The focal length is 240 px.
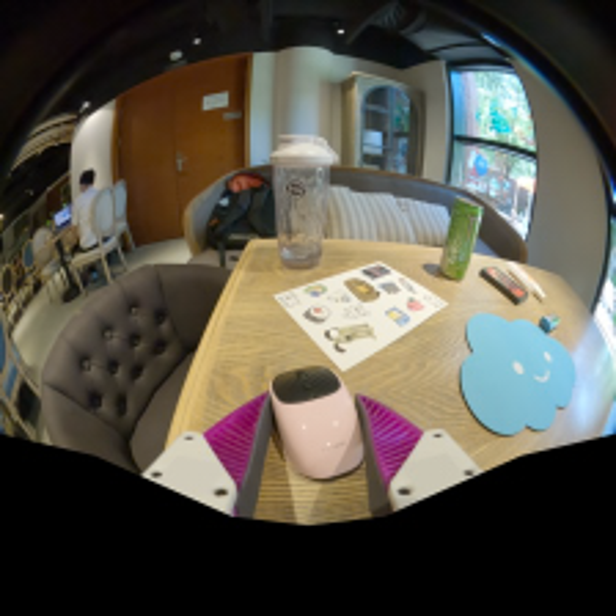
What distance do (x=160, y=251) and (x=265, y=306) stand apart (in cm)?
276.8

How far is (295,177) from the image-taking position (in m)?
0.297

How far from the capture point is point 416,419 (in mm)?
184

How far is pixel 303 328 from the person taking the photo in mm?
281

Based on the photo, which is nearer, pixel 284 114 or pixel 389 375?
pixel 389 375

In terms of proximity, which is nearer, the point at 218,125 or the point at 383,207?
the point at 383,207

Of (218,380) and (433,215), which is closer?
(218,380)

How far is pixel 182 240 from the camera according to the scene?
8.676 feet

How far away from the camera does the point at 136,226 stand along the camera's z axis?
2.489 metres

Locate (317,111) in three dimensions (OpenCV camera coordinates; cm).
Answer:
(10.1, -217.0, 198.9)

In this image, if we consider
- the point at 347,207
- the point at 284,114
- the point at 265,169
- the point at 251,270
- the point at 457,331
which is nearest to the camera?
the point at 457,331

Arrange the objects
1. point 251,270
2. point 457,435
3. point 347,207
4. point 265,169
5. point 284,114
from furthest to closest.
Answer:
point 284,114, point 265,169, point 347,207, point 251,270, point 457,435

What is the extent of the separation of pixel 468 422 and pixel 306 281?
291 millimetres

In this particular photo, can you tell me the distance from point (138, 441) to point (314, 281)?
1.695 feet

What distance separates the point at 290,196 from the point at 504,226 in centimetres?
144.0

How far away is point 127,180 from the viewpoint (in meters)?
2.104

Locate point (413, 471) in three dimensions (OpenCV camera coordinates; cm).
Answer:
(4.0, 6.2, 6.8)

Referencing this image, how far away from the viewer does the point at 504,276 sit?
396 millimetres

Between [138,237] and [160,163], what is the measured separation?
41.83 inches

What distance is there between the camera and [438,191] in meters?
1.255

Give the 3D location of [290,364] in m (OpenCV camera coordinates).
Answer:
(-0.019, 0.057, 0.238)

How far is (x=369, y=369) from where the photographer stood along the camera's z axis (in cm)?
23.3

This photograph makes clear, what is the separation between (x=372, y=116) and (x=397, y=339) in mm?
2674
